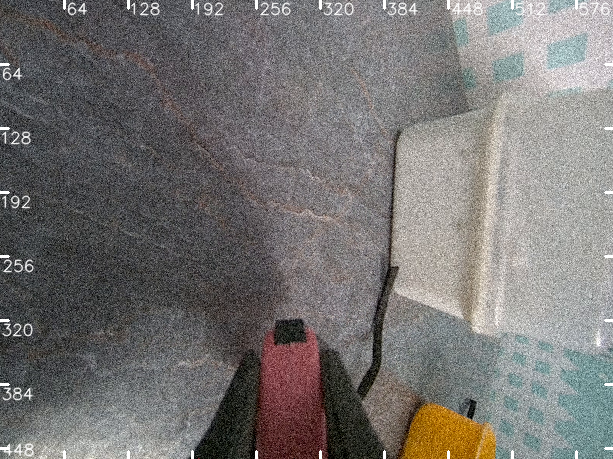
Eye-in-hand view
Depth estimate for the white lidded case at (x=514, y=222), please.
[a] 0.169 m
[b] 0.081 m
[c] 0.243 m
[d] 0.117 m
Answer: a
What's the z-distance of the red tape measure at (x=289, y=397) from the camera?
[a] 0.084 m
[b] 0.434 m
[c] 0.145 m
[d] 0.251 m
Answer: a
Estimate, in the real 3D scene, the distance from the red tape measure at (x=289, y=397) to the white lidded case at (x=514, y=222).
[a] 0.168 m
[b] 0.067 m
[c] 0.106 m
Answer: a
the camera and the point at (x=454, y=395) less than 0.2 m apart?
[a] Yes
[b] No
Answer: b
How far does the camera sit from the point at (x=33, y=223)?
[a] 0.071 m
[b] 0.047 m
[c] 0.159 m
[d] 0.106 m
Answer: a
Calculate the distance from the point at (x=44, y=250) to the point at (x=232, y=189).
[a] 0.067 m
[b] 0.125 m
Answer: a
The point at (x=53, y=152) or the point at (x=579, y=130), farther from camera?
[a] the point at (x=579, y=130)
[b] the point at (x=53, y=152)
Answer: a
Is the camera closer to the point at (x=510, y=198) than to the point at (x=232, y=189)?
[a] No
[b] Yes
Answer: a
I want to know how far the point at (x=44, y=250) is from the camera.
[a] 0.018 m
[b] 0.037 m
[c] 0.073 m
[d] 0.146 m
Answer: c
